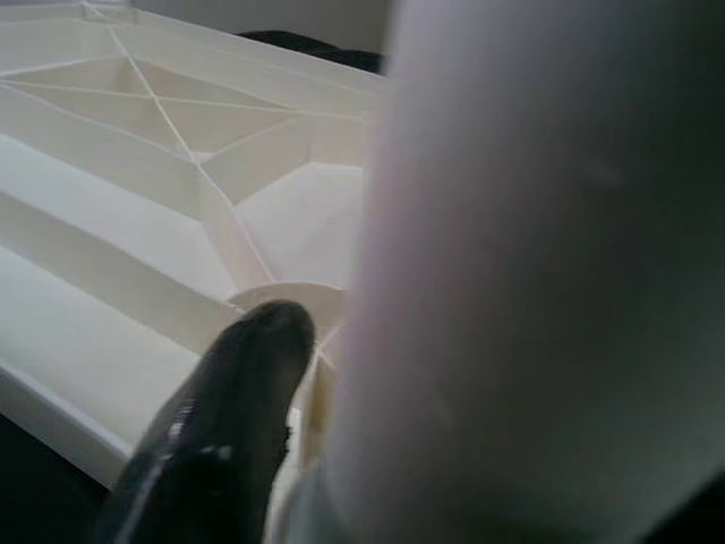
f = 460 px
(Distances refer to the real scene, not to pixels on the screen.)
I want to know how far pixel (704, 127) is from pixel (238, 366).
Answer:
Straight line: 70 millimeters.
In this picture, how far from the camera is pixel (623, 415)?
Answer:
Around 62 millimeters.
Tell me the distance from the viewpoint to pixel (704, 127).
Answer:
It's 54 millimeters away.
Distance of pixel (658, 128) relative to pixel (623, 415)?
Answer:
Roughly 39 millimeters in a straight line.
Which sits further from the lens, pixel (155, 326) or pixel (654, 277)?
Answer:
Pixel (155, 326), it's more distant.
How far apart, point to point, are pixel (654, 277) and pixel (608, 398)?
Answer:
I'd say 18 millimeters.
